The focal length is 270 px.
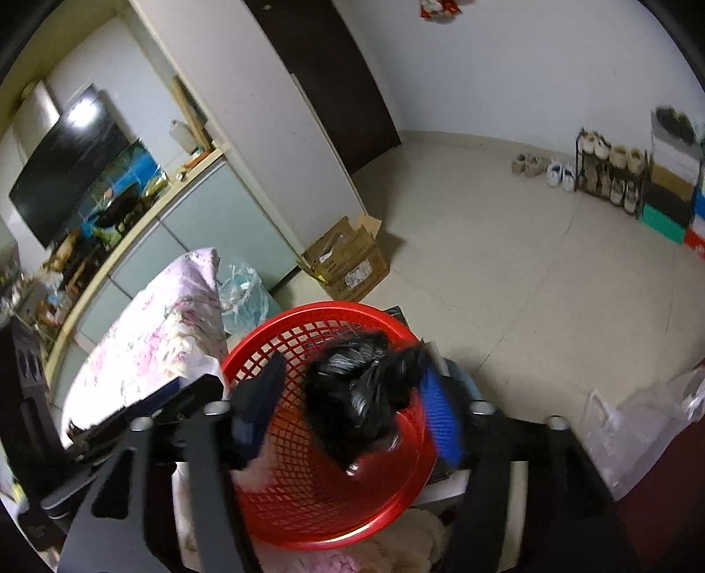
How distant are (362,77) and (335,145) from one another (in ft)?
2.066

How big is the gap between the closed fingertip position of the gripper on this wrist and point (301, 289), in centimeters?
123.5

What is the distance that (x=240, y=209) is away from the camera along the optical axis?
1101 mm

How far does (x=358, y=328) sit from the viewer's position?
0.235 meters

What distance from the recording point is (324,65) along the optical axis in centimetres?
143.6

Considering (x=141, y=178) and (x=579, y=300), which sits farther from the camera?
(x=141, y=178)

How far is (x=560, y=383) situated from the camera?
1.944 ft

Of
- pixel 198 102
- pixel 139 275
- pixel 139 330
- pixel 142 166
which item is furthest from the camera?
pixel 142 166

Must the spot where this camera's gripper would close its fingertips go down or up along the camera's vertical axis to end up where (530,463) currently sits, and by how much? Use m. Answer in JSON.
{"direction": "down", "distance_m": 0.019}

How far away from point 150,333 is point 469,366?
2.739 ft

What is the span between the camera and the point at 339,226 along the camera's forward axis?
110.5cm

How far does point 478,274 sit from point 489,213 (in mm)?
388

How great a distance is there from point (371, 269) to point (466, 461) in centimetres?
104.9

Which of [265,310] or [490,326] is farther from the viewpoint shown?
[265,310]

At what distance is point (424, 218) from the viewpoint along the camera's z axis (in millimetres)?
1302

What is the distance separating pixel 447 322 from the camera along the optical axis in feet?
2.958

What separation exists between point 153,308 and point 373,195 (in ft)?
4.847

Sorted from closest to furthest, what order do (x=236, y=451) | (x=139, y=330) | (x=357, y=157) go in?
1. (x=236, y=451)
2. (x=139, y=330)
3. (x=357, y=157)

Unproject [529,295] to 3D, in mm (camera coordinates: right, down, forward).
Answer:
(637, 22, 812)

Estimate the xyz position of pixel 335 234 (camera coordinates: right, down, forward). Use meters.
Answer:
(-0.060, -0.229, 1.105)

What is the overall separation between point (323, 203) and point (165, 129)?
1.129 metres

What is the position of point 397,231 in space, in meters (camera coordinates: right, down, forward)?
(0.239, -0.294, 1.326)

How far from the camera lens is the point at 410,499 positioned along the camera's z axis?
4.45 inches

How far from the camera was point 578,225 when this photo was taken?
85.7cm

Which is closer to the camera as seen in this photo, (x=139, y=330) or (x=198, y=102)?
(x=139, y=330)

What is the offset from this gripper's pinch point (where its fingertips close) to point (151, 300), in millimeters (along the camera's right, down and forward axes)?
(-387, -16, 295)

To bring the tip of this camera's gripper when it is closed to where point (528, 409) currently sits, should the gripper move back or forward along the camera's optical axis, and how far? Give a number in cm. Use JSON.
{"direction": "forward", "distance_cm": 47.4}
